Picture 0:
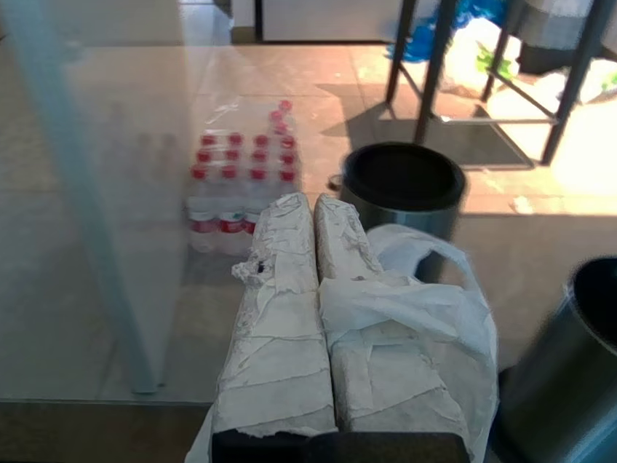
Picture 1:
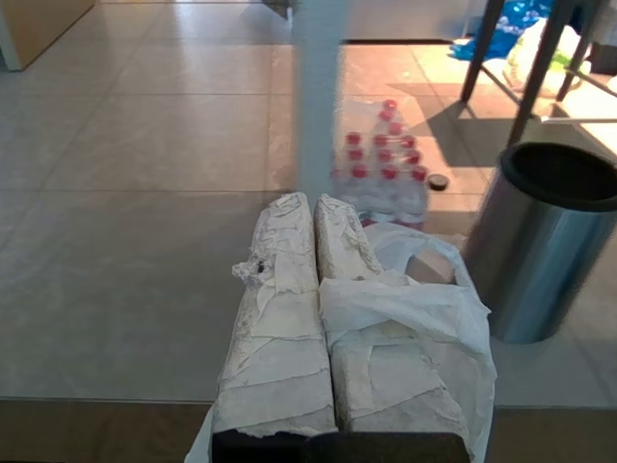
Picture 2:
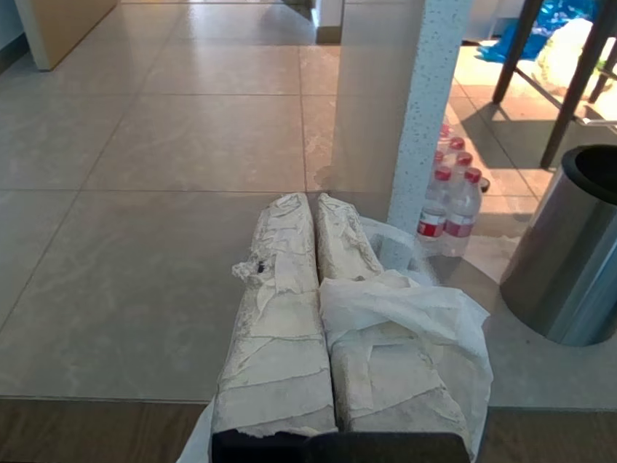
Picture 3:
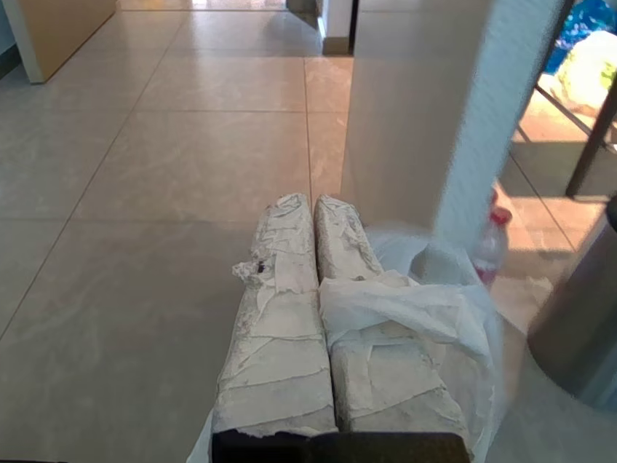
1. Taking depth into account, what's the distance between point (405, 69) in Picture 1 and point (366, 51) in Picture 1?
0.24 m
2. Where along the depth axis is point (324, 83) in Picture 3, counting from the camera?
1.84 m
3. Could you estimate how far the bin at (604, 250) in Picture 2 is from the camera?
0.81 m
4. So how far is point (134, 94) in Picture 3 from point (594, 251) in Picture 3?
1.56 m
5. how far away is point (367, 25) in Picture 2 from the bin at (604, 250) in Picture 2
0.53 m
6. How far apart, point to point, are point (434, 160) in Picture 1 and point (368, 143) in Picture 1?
0.42 m
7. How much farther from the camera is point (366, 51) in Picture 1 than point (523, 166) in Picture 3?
0.67 m
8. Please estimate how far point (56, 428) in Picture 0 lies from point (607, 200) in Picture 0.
1.40 m
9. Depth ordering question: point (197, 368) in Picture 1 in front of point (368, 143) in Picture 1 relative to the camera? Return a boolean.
true
